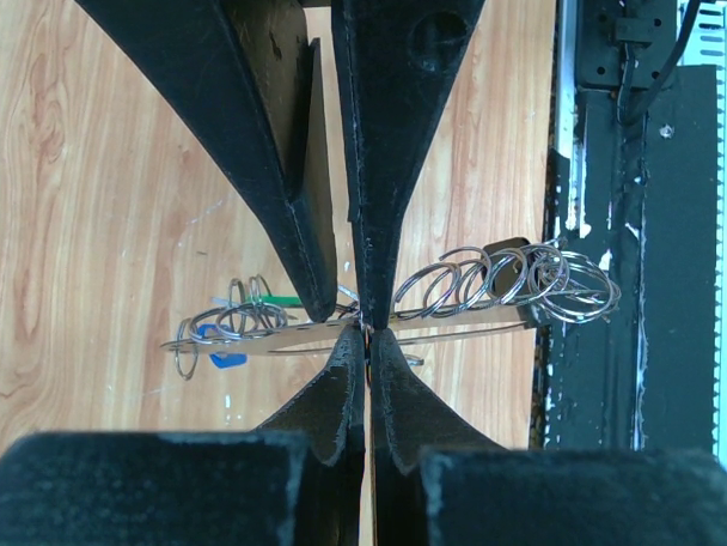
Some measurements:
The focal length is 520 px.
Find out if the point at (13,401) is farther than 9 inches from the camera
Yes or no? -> yes
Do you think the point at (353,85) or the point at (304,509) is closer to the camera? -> point at (304,509)
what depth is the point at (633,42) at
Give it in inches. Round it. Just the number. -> 15
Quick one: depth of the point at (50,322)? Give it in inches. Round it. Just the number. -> 14
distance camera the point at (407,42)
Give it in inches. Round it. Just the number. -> 3
